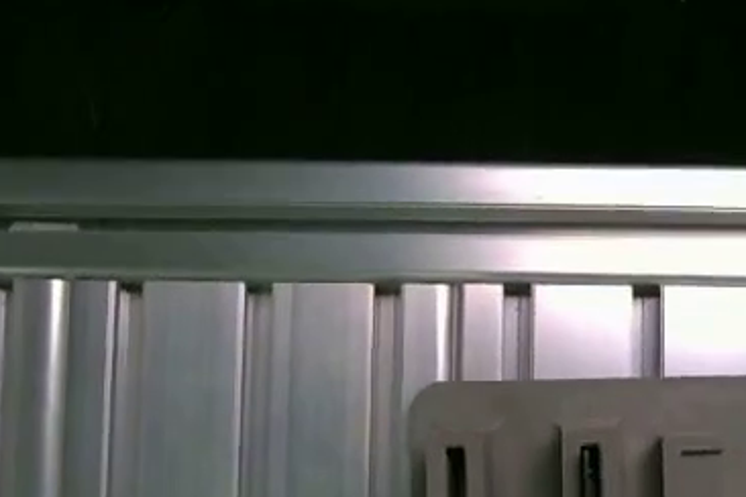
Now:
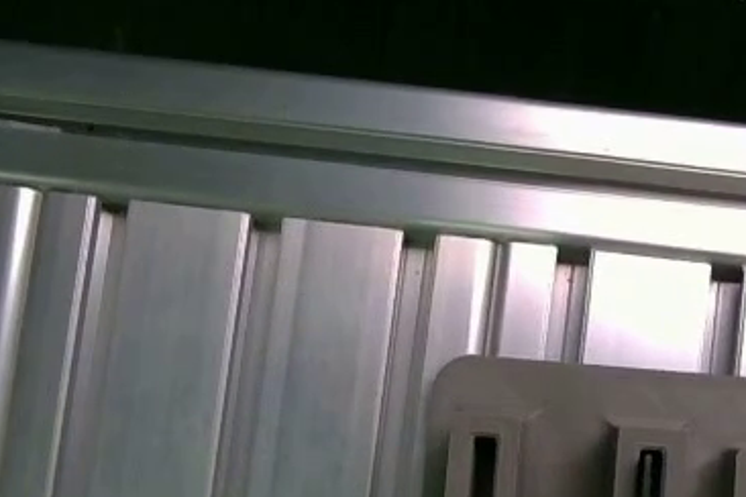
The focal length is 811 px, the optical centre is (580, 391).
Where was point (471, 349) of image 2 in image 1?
[440, 375]
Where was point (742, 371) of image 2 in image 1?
[665, 371]
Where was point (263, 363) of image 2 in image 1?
[269, 405]
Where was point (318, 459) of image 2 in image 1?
[323, 479]
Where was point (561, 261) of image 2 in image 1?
[508, 294]
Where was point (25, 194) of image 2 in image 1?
[56, 284]
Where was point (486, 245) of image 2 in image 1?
[443, 288]
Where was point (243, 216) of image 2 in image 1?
[239, 284]
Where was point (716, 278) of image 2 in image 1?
[638, 294]
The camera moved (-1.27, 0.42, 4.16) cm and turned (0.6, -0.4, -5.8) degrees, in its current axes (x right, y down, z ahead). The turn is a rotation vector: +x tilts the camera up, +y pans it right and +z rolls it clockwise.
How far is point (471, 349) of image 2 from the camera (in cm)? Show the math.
In image 1: (440, 375)
Lens distortion: small
Without the rotation = (440, 375) rotated by (-0.6, 0.4, 5.8) degrees = (448, 370)
Parallax in x = 448 - 471 = -23 px
Pixels from centre = 448 - 580 = -132 px
Depth = (focal length × move right - pixels from centre × move ahead) / parallax = (811 × (-1.27) - (-132) × 4.16) / (-23) = (-1029.97 - (-549.12)) / (-23) = -480.85 / (-23) = 20.9 cm
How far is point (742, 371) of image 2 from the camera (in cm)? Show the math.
In image 1: (665, 371)
Lens distortion: small
Without the rotation = (665, 371) rotated by (-0.6, 0.4, 5.8) degrees = (672, 388)
Parallax in x = 672 - 742 = -70 px
Pixels from centre = 672 - 580 = 92 px
Depth = (focal length × move right - pixels from centre × move ahead) / parallax = (811 × (-1.27) - 92 × 4.16) / (-70) = (-1029.97 - 382.72) / (-70) = -1412.69 / (-70) = 20.2 cm
